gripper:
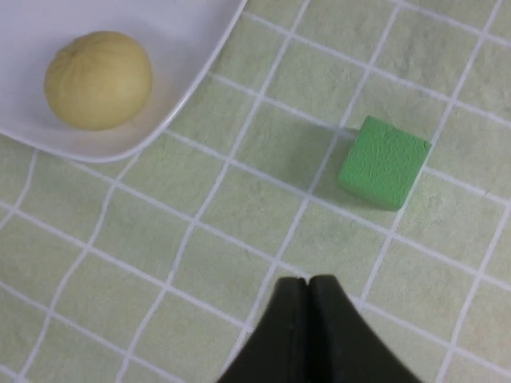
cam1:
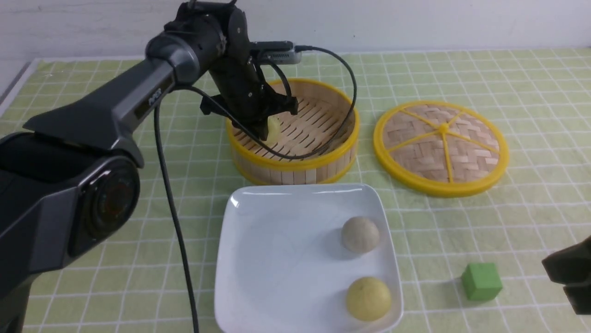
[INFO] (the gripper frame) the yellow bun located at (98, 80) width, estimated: 0.055 m
